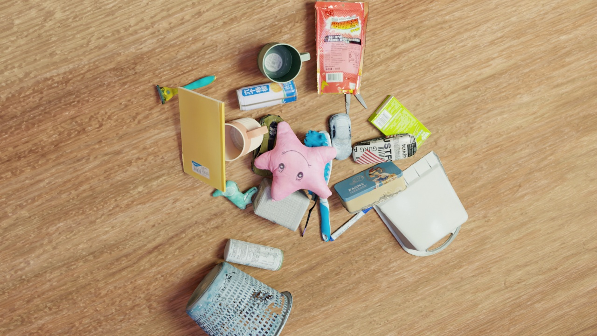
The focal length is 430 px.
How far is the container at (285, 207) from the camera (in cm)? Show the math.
Opposite edges: (256, 192), (304, 214)
Real size parallel to the image plane: about 13.0 cm
Size in the image = sqrt((304 - 256)^2 + (214 - 192)^2) = 53 px
Depth = focal length * real size / size in the image = 430 * 13.0 / 53 = 105.5 cm
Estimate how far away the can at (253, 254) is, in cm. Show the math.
Opposite edges: (224, 249), (282, 260)
Real size parallel to the image plane: about 15.3 cm
Size in the image = sqrt((282 - 224)^2 + (260 - 249)^2) = 59 px
Depth = focal length * real size / size in the image = 430 * 15.3 / 59 = 111.5 cm
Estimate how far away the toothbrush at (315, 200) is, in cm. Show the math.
Opposite edges: (310, 192), (302, 236)
Real size parallel to the image plane: about 11.4 cm
Size in the image = sqrt((310 - 302)^2 + (236 - 192)^2) = 45 px
Depth = focal length * real size / size in the image = 430 * 11.4 / 45 = 108.9 cm
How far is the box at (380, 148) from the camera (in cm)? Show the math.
Opposite edges: (352, 154), (416, 144)
Real size parallel to the image plane: about 16.6 cm
Size in the image = sqrt((416 - 352)^2 + (154 - 144)^2) = 65 px
Depth = focal length * real size / size in the image = 430 * 16.6 / 65 = 109.8 cm
